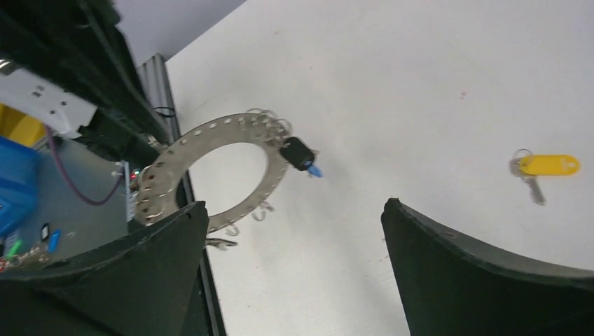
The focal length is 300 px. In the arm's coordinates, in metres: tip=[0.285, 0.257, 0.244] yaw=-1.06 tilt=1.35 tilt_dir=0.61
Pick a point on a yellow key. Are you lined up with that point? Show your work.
Yellow key: at (537, 164)
Going straight down, the gripper lands at: (382, 267)
Offset right in the image ≈ 0.171 m
Offset up in the image ≈ 0.090 m
Image right, in the arm's axes = (cos(yaw), sin(yaw)) = (cos(-1.06), sin(-1.06)) = (0.489, -0.872)
Image up, in the arm's axes = (-sin(yaw), cos(yaw)) = (0.872, 0.489)
Move = offset right × image right + offset up × image up = 0.171 × (0.489, -0.872) + 0.090 × (0.872, 0.489) = (0.162, -0.105) m
New position = tip + move = (0.285, 0.257) + (0.162, -0.105) = (0.447, 0.152) m
Distance to move = √(0.162² + (-0.105)²) = 0.193 m
Lined up (within 0.02 m)? 0.193 ≥ 0.02, so no
